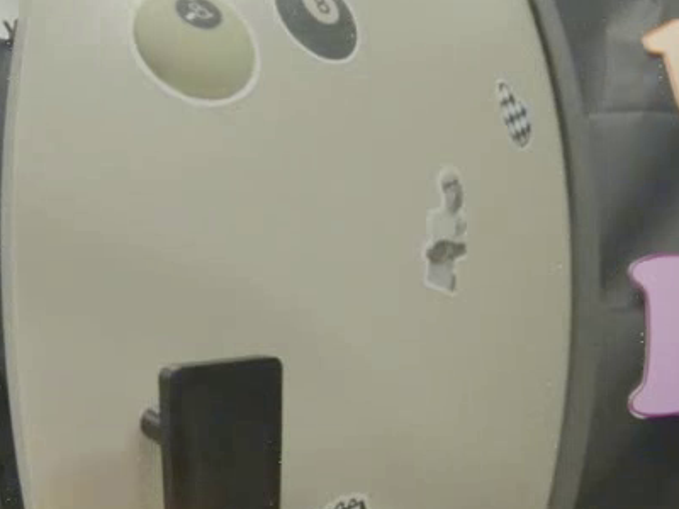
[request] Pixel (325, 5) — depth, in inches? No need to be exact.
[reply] 7 inches
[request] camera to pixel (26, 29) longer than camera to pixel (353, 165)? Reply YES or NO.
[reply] NO
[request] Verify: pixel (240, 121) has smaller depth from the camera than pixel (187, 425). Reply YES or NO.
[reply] NO
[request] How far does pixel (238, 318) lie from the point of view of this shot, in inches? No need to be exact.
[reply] 6 inches
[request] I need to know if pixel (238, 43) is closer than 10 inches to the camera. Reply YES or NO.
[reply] YES
